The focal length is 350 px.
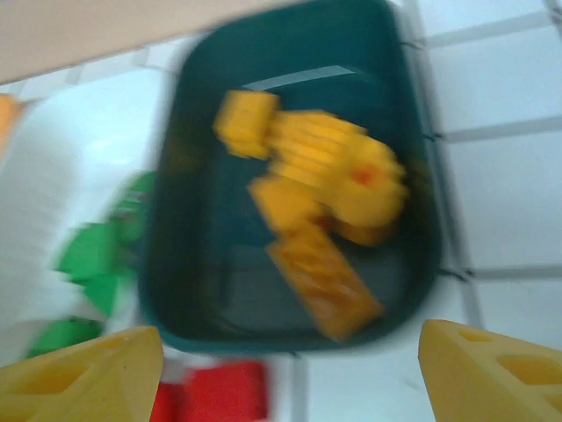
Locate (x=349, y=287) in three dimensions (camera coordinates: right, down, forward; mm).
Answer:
(39, 41, 196)

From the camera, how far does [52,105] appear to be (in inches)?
12.03

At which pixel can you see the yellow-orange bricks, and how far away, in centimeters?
(316,203), 21.3 centimeters

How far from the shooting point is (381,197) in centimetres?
20.3

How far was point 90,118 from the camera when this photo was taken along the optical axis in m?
0.323

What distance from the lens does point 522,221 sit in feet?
0.679

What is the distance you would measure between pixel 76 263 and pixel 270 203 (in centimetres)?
13.6

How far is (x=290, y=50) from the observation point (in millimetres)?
280

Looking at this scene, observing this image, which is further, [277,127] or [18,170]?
[18,170]

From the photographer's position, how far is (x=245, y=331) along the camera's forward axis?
0.723 ft

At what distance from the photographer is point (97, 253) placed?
8.90 inches

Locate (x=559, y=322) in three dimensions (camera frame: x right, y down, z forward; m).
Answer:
(0.146, 0.056, 0.180)

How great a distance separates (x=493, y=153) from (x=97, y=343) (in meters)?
0.249

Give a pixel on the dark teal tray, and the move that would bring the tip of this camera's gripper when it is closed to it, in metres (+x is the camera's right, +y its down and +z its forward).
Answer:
(211, 256), offset (-0.052, -0.005, 0.156)

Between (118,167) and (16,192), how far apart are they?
8.3 cm

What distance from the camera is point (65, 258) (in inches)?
10.00

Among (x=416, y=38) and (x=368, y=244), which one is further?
(x=416, y=38)

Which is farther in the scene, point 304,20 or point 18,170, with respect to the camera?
point 18,170

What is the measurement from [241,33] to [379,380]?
10.28 inches
